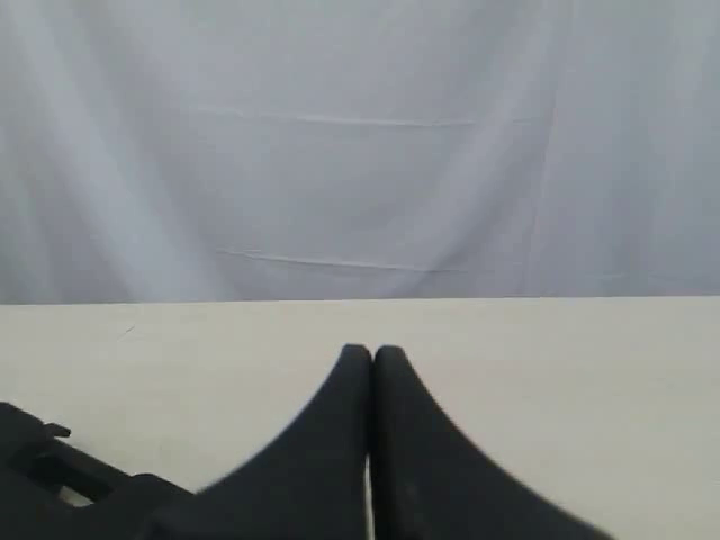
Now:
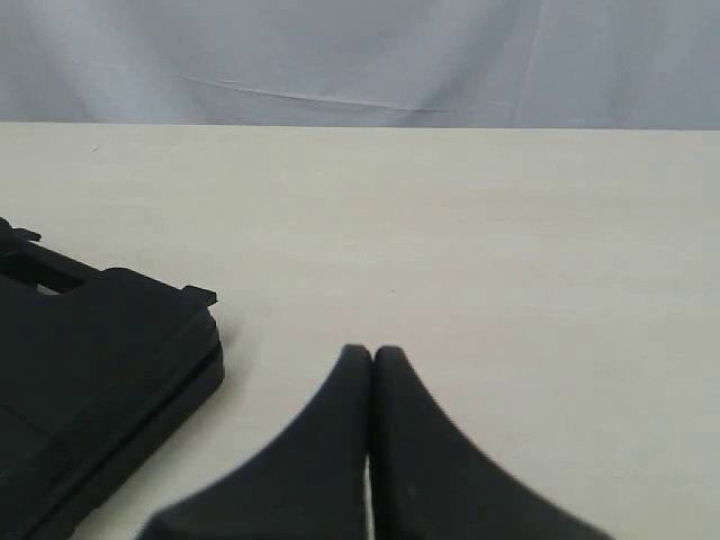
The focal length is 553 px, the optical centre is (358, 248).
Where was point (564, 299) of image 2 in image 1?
[591, 491]
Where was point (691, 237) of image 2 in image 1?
[711, 415]
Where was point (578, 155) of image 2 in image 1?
[589, 326]
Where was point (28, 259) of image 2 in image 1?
[59, 461]
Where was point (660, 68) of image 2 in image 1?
[659, 230]
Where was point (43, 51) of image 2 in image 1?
[84, 232]
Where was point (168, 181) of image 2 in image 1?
[194, 364]
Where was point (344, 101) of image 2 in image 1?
[361, 265]
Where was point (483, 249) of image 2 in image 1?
[504, 432]
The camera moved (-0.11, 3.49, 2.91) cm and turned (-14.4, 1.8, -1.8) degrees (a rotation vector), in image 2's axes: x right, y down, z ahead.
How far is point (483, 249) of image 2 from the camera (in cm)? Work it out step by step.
In image 1: (504, 432)
Lens distortion: small
Without the rotation = (504, 432) rotated by (14.4, -1.8, 1.8) degrees = (475, 290)
Disparity in y = 290 - 249 = 41 px
Pixels from centre = 290 - 248 = 42 px
Depth = (focal length * move down - pixels from centre * move ahead) / disparity = (553 * 3.49 - 42 * 2.91) / 41 = (1929.97 - 122.22) / 41 = 1807.75 / 41 = 44.1 cm
